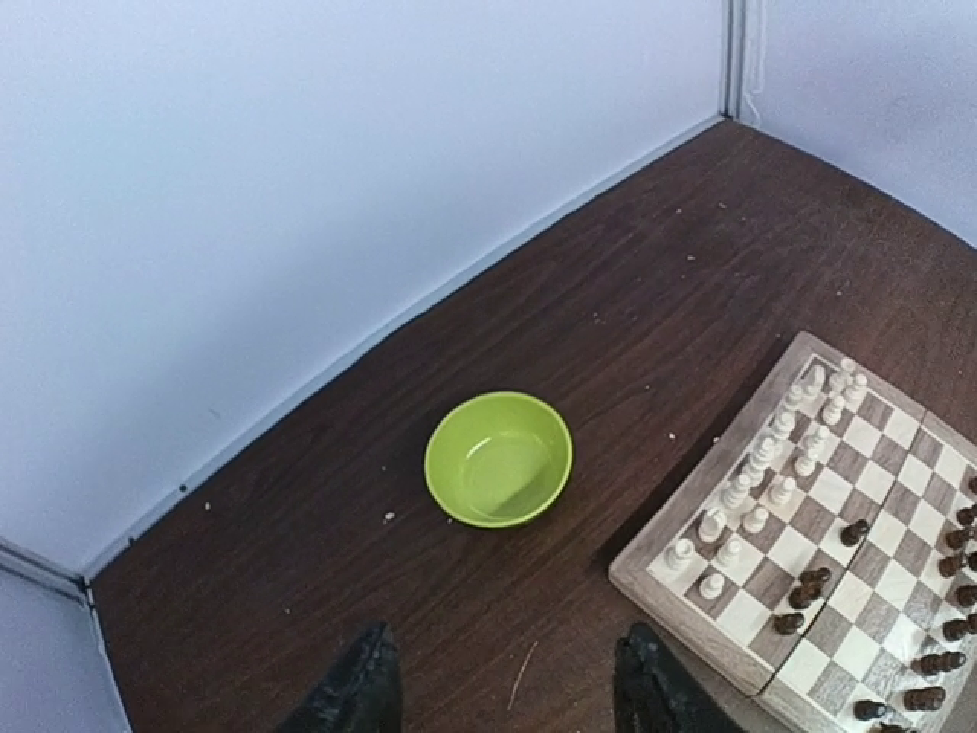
(1) Which side would I find the board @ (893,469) on relative to my fingers, left or right? Tell me briefly.
Solution: Should be right.
(2) Measure the gap from the fingertips to the dark pawn @ (852,535). Answer in a sentence.
Solution: The fingertips are 0.33 m from the dark pawn @ (852,535).
(3) Fingertips: closer than 0.2 m to the lime-green bowl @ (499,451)? Return a boolean.
Solution: false
(4) In gripper-forward terms, how far away is the board from the tips? Answer in a sentence.
Solution: That'd be 0.21 m.
